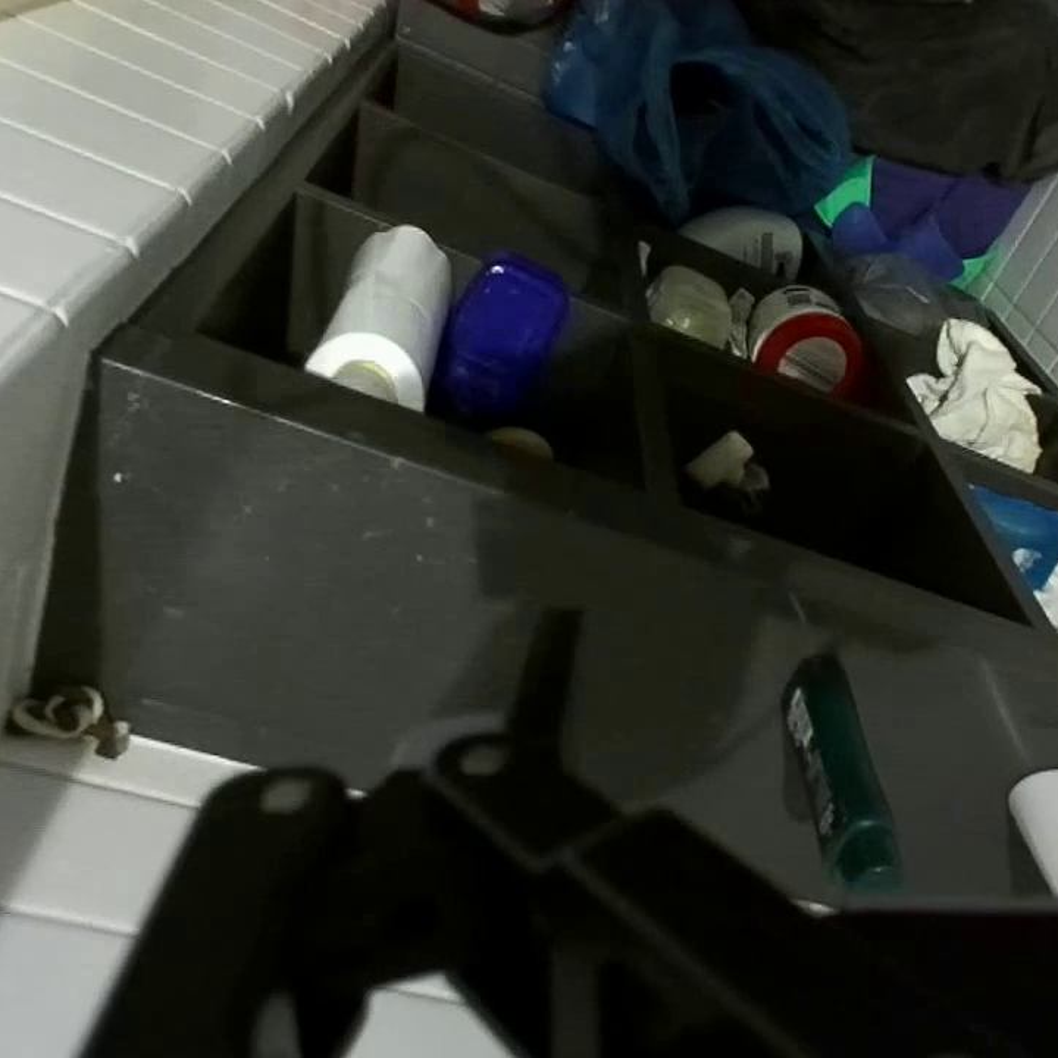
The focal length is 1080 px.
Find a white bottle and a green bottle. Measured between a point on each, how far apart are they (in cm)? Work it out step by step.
White bottle: pixel (376, 354), depth ≈ 56.4 cm
Green bottle: pixel (828, 739), depth ≈ 52.1 cm
Offset in the image plane ≈ 30.0 cm
Depth offset = 56.4 − 52.1 = 4.3 cm
Distance = √(offset in the image plane² + depth offset²) = √(30.0² + 4.3²) = 30.3 cm
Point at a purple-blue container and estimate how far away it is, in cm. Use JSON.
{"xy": [513, 306], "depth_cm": 73.1}
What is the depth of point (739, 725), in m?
0.585
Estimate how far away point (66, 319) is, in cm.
40.1
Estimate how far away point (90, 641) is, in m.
0.517
